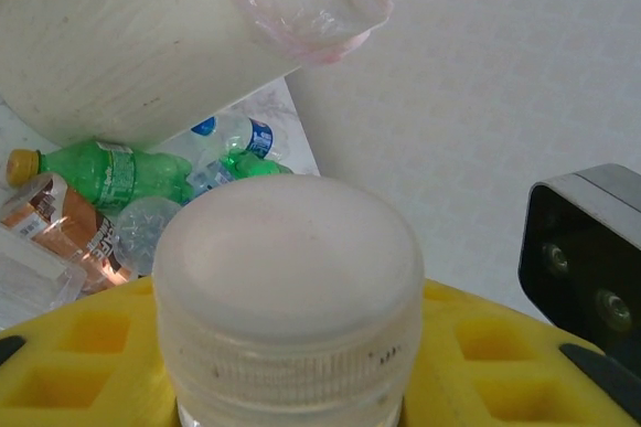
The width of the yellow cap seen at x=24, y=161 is 23 millimetres.
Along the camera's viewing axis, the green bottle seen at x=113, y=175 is 374 millimetres out.
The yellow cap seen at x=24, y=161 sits 343 millimetres from the camera.
